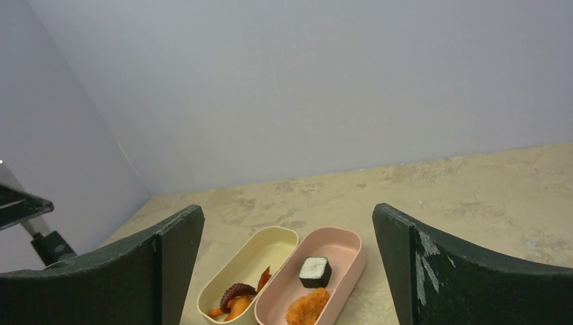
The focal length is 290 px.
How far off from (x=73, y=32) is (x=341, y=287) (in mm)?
894

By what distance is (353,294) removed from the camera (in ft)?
1.352

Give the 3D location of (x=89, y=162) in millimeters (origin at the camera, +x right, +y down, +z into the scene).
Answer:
(-576, -13, 826)

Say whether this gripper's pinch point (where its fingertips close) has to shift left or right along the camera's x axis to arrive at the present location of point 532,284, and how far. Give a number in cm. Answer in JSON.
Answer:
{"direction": "right", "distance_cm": 4.7}

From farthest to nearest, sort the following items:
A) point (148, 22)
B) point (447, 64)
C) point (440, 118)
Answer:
point (148, 22), point (440, 118), point (447, 64)

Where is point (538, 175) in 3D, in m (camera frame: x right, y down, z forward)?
(0.417, 0.015, 0.490)

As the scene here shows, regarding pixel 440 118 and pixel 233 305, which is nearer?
pixel 233 305

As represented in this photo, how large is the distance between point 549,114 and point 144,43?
87.1cm

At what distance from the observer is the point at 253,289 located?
1.489 feet

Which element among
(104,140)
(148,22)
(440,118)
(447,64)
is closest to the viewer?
(447,64)

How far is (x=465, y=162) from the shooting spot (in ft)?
1.927

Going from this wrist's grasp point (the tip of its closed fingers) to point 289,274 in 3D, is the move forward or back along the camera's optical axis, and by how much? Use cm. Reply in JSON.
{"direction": "forward", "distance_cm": 29.9}

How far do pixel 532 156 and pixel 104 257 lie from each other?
677 mm

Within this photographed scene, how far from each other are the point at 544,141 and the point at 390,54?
1.102 ft

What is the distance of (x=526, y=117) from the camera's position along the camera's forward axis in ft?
1.772

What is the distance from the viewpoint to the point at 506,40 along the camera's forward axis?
493 mm

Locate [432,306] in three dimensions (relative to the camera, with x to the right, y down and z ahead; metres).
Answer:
(0.044, 0.043, 0.090)

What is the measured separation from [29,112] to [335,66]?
0.749 metres

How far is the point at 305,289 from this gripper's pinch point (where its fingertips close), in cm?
33.2

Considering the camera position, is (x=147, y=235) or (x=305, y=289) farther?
(x=305, y=289)

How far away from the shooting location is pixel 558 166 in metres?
0.491

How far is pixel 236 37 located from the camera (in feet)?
2.079

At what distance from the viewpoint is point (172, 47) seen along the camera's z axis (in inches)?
27.17

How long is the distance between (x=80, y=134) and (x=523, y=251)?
1020 millimetres

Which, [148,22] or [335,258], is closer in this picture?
[335,258]

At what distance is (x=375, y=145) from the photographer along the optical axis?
659 millimetres

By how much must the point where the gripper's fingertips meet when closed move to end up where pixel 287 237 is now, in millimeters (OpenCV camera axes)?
(-6, 101, 382)
